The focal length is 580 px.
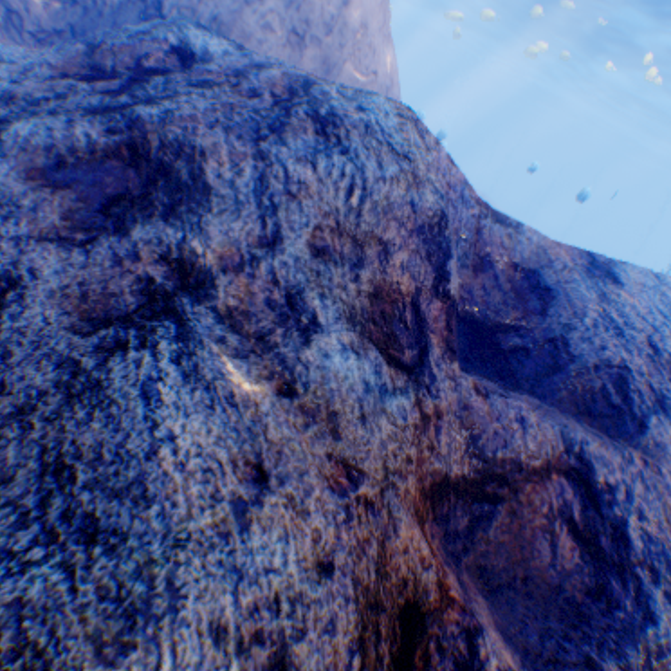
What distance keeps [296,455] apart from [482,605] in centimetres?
115

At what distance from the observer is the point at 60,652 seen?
1.41 meters

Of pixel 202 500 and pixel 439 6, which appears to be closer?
pixel 202 500

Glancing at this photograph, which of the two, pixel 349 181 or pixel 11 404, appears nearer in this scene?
pixel 11 404

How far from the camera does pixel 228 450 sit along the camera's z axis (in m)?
2.02

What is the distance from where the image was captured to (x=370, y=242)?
3.23 meters

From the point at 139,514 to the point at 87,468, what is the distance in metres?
0.26

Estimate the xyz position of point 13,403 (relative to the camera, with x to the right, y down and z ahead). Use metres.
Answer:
(-1.07, 0.23, 2.12)

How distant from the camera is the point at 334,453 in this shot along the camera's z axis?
7.69 ft

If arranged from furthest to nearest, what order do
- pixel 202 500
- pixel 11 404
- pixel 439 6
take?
1. pixel 439 6
2. pixel 11 404
3. pixel 202 500

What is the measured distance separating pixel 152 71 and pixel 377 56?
438 centimetres

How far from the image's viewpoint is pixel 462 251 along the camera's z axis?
4.15 metres

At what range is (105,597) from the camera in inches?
61.0

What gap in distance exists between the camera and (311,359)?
261 centimetres

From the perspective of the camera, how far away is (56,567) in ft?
5.31

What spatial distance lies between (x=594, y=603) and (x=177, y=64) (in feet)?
14.8

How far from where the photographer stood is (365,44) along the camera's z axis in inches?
298

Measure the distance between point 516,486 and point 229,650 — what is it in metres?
1.86

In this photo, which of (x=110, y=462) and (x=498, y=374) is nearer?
(x=110, y=462)

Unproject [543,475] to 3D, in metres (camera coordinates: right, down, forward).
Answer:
(1.12, 0.74, 2.96)

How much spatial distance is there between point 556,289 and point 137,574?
137 inches

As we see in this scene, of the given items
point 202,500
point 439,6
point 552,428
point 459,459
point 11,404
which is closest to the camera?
point 202,500

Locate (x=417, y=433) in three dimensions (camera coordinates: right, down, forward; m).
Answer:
(0.39, 0.46, 2.66)
